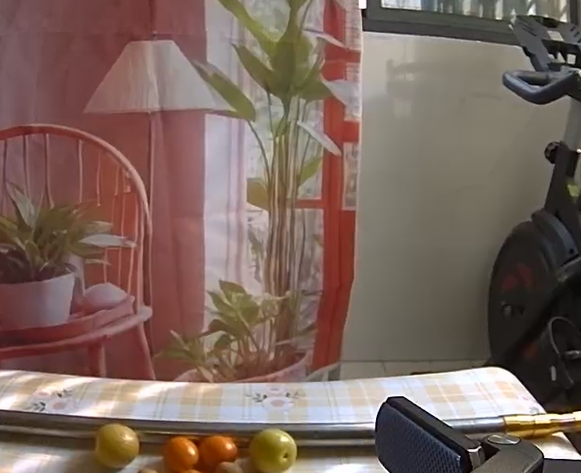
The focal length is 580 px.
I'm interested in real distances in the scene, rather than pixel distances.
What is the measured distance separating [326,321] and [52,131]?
29.44 inches

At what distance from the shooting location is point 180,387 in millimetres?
735

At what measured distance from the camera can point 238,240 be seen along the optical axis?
1138 mm

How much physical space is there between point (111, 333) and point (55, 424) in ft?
1.390

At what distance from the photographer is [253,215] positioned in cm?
114.3

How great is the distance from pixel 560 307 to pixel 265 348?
0.690 m

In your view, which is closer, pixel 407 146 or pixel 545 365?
pixel 545 365

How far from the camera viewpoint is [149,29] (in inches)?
35.84

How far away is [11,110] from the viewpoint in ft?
2.633

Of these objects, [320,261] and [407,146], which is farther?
[407,146]

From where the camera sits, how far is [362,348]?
5.818 ft

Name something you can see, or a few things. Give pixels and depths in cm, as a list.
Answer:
- long metal rod (213, 427): 60.1 cm

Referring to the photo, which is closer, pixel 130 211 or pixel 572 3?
pixel 130 211

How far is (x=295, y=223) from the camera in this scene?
3.962 ft

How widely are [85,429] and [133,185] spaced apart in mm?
486

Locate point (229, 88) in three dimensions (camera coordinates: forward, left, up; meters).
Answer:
(1.038, 0.106, 0.268)

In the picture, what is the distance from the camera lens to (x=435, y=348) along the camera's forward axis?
177.8 centimetres

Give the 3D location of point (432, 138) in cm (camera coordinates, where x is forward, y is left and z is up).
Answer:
(163.5, -41.1, 28.0)
